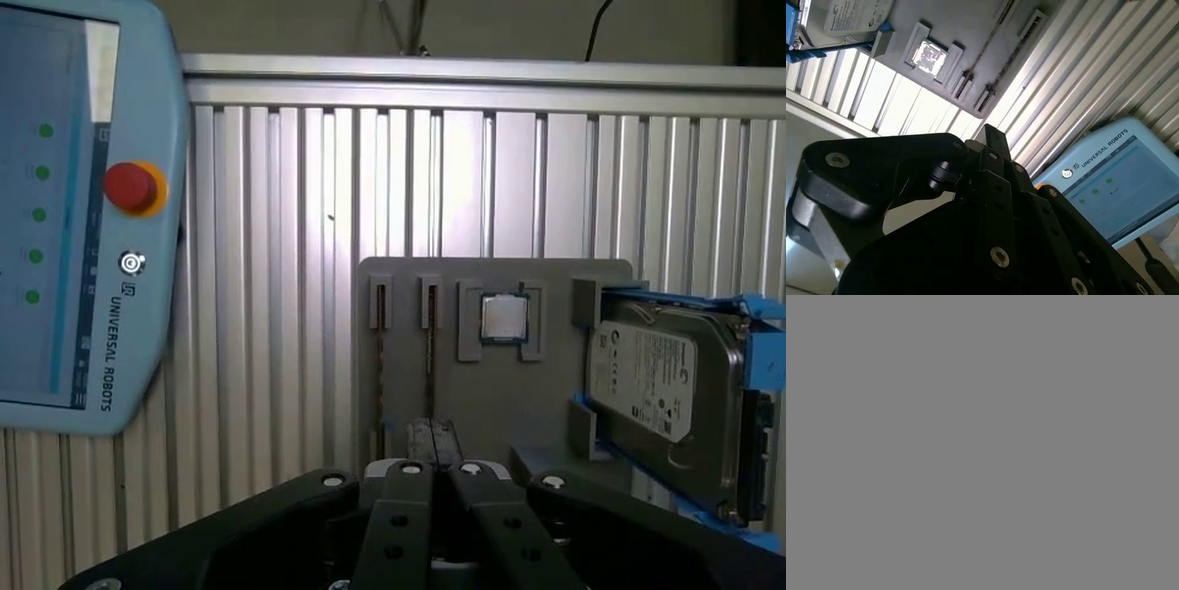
The image puts the point at (400, 205) at a depth of thirty-six centimetres.
In camera coordinates, the point at (105, 448) has a depth of thirty-six centimetres.
The grey slotted plastic holder at (492, 407) sits thirty-seven centimetres from the camera.
From the viewpoint of this photo, the point at (606, 421) is thirty-three centimetres away.
The distance between the camera and the point at (214, 363) comes out to thirty-six centimetres.
